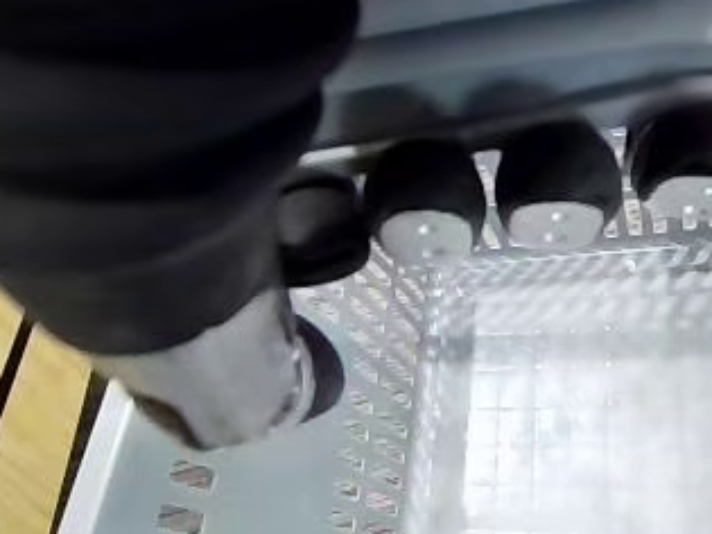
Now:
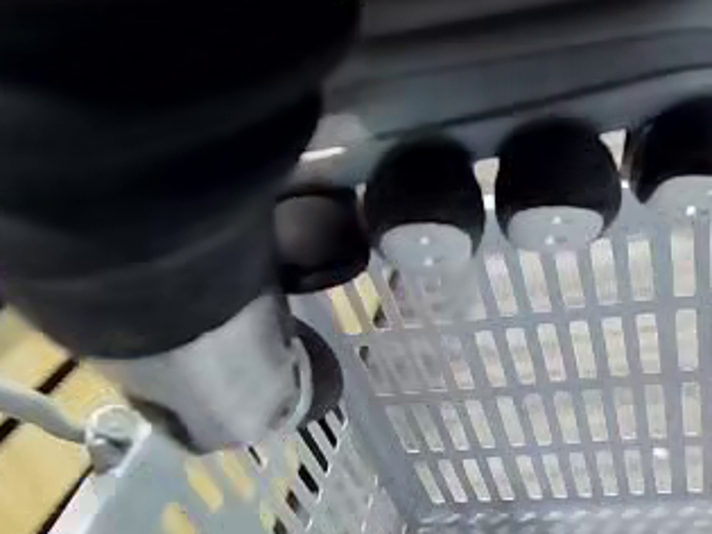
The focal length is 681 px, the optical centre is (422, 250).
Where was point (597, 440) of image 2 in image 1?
hidden
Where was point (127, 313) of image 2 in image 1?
on the gripper
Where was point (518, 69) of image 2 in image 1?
moved
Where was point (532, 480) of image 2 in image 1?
hidden
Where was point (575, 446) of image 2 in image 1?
hidden
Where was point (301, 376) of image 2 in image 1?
on the gripper
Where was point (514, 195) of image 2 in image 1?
on the gripper
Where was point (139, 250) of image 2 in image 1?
on the gripper
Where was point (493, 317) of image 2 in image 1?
out of view
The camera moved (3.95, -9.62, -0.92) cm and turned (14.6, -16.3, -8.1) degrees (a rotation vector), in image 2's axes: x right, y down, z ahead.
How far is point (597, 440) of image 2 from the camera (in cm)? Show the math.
Match in image 1: hidden, so can't triangulate
Depth ≈ 34.2 cm
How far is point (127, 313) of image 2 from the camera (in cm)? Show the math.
Match in image 1: it moves with the camera, so can't triangulate
Depth ≈ 7.0 cm
